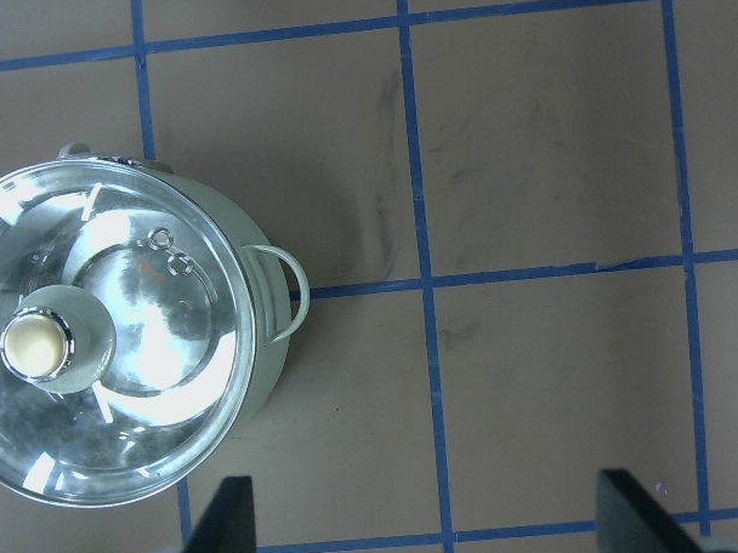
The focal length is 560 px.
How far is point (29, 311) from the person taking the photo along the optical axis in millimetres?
332

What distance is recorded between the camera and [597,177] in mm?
500

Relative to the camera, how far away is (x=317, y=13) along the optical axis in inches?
19.86

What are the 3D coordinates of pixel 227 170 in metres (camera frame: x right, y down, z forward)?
(-0.129, -0.097, 0.515)

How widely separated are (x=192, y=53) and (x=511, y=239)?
0.335 metres

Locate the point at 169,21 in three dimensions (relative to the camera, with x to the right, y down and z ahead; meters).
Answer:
(-0.181, -0.232, 0.511)

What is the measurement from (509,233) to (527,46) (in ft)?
0.550

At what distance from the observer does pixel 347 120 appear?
508 millimetres

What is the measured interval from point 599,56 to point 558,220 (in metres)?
0.150

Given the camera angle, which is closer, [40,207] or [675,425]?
[40,207]

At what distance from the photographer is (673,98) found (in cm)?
49.3

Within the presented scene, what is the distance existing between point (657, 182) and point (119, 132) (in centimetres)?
49.1

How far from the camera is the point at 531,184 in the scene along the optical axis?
19.79 inches

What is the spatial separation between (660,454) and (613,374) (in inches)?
3.42

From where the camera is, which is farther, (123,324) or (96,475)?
(123,324)

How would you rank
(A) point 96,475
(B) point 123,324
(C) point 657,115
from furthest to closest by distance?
(C) point 657,115 → (B) point 123,324 → (A) point 96,475

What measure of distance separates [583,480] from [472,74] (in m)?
0.385

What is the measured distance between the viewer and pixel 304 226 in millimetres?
515

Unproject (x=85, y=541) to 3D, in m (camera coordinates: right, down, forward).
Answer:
(-0.270, 0.252, 0.539)

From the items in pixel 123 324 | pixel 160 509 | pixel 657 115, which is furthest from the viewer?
pixel 160 509

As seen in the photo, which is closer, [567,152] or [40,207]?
[40,207]

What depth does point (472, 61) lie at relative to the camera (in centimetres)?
50.0

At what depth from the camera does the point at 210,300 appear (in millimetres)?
437
